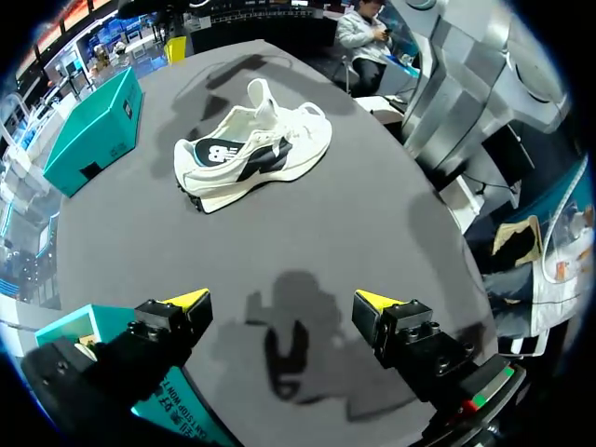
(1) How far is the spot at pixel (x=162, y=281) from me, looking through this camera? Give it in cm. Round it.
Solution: Estimated at 26 centimeters.
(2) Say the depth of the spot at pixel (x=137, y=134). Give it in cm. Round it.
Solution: Roughly 38 centimeters from the viewpoint.
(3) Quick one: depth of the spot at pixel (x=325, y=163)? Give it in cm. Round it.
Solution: I'd estimate 37 centimeters.
